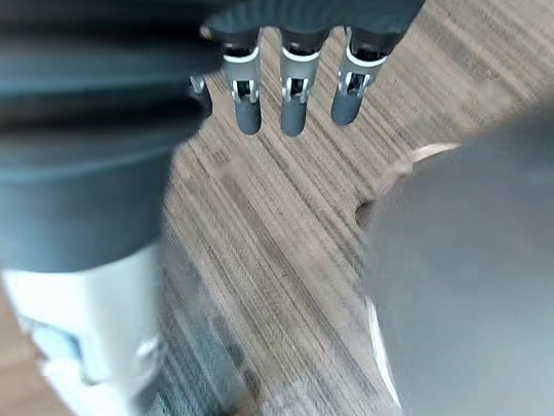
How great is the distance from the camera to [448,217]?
111 millimetres

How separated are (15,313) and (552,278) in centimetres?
53.4

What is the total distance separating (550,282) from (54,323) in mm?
124

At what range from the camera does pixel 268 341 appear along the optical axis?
60.8 centimetres

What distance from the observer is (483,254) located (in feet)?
0.32

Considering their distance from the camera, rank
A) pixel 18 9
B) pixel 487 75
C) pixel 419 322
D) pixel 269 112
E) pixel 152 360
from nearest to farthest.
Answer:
pixel 18 9
pixel 152 360
pixel 419 322
pixel 487 75
pixel 269 112

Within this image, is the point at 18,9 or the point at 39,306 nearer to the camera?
the point at 18,9

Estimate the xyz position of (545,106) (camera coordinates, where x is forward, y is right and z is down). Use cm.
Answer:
(10.0, 8.7, -3.3)

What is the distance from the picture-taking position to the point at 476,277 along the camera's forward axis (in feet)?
0.33

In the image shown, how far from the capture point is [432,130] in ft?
1.80

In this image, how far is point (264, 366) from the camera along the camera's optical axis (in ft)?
1.99

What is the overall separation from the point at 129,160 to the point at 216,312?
2.100 ft

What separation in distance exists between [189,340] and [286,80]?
640mm

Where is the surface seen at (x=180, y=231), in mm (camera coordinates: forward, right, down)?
(690, -217, 53)

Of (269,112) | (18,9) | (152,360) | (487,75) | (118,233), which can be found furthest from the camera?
(269,112)

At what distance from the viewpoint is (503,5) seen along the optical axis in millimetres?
534

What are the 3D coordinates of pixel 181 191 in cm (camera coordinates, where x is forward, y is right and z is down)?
(69.9, -21.8, -3.8)

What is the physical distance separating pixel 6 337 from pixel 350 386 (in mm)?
524

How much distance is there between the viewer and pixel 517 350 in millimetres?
90

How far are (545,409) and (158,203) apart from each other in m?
0.12

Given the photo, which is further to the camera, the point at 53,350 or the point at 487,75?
the point at 487,75

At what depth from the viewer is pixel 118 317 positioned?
0.233 feet

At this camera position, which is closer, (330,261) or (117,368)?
(117,368)
